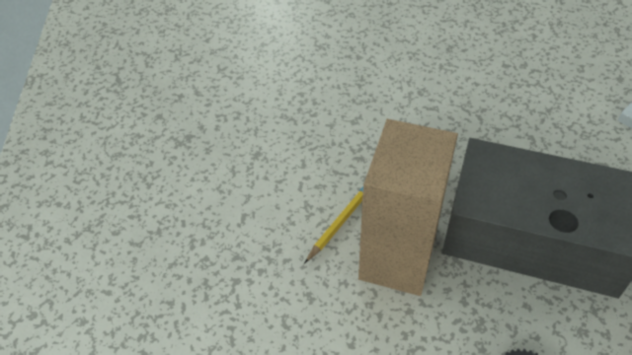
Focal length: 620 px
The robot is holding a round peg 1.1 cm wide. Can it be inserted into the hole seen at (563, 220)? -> yep
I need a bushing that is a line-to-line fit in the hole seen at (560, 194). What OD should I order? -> 1.1 cm
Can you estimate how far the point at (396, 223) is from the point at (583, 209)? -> 16.3 cm
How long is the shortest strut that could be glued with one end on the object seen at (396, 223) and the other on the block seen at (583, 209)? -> 0.9 cm
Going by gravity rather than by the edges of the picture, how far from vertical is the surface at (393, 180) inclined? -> 90 deg
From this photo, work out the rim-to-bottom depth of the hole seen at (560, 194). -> 0.3 cm
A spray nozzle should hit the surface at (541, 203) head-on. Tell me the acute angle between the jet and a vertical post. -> 0 deg
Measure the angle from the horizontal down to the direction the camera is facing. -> 50 deg
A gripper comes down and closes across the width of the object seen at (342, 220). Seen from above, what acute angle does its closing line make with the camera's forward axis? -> 55 deg
